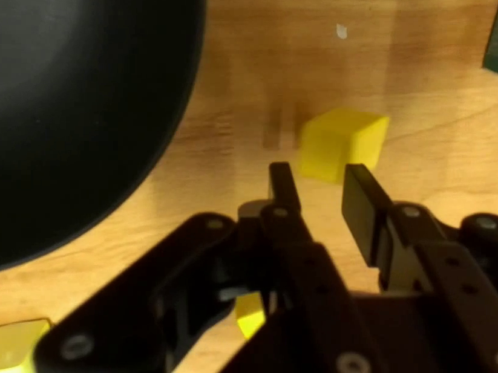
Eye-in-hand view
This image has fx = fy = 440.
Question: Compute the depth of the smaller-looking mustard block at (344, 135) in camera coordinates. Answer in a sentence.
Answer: It's about 17.0 cm away.

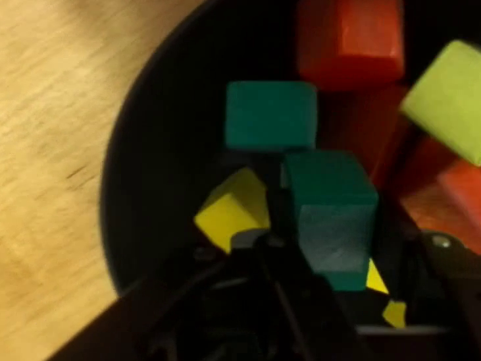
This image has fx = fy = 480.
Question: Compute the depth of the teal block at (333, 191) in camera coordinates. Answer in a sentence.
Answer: It's about 14.8 cm away.

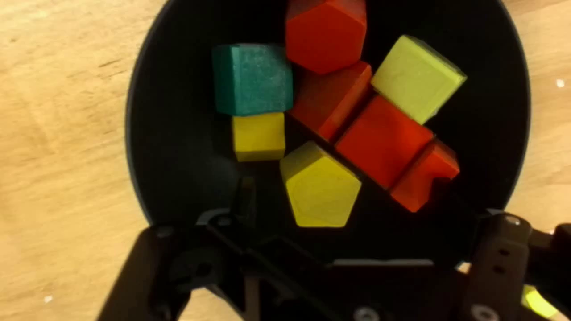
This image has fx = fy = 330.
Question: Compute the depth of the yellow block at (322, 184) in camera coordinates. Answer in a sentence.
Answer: It's about 16.4 cm away.

